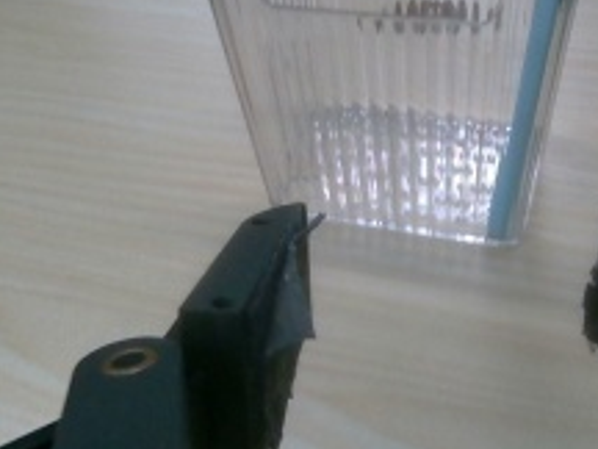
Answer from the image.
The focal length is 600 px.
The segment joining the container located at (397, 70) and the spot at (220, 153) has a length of 12.5 cm.
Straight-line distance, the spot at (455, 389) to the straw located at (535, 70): 9.6 cm.
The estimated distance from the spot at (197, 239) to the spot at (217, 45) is 17.1 cm.
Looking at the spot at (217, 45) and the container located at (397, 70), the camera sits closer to the container located at (397, 70).
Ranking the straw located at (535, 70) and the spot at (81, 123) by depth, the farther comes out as the spot at (81, 123).
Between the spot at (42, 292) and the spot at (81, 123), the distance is 11.7 cm.
